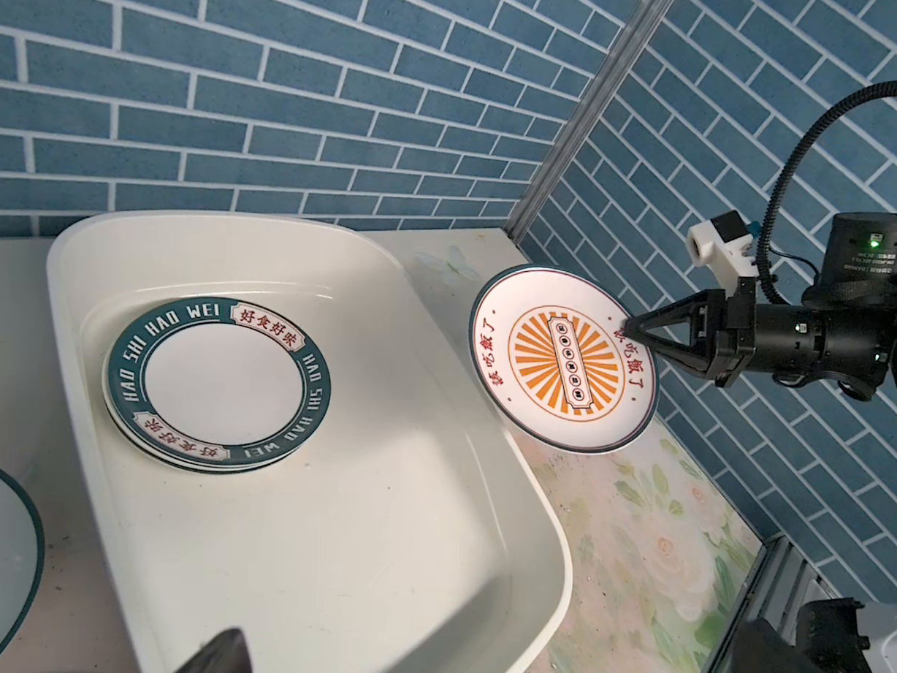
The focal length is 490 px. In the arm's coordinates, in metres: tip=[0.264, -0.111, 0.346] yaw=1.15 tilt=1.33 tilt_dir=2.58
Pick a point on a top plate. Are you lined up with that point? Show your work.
Top plate: at (567, 375)
Where the gripper would land if lowered straight down: below the image
Gap right in the image ≈ 0.155 m
Gap up in the image ≈ 0.266 m
Image right, in the arm's axes = (cos(yaw), sin(yaw)) = (cos(1.15), sin(1.15)) = (0.408, 0.913)
Image up, in the arm's axes = (-sin(yaw), cos(yaw)) = (-0.913, 0.408)
Move = gap right × image right + gap up × image up = 0.155 × (0.408, 0.913) + 0.266 × (-0.913, 0.408) = (-0.180, 0.250) m
Target = tip + move = (0.264, -0.111) + (-0.180, 0.250) = (0.084, 0.139) m
Length of the move = √((-0.180)² + 0.250²) = 0.308 m
Lined up (within 0.02 m)? 0.308 ≥ 0.02, so no
